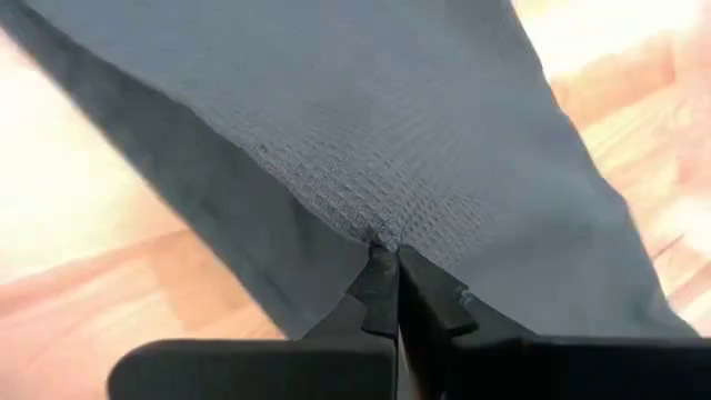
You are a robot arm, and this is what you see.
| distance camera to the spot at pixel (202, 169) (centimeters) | 17 |
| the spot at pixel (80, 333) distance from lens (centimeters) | 17 |
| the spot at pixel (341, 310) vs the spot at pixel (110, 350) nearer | spot at pixel (341, 310) |
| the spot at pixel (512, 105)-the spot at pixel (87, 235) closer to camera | spot at pixel (87, 235) |
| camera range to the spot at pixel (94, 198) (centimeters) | 17 |
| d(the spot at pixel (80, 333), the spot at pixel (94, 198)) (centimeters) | 6 |
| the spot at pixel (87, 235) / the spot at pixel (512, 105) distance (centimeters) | 26 |
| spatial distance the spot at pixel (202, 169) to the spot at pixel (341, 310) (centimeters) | 13 |
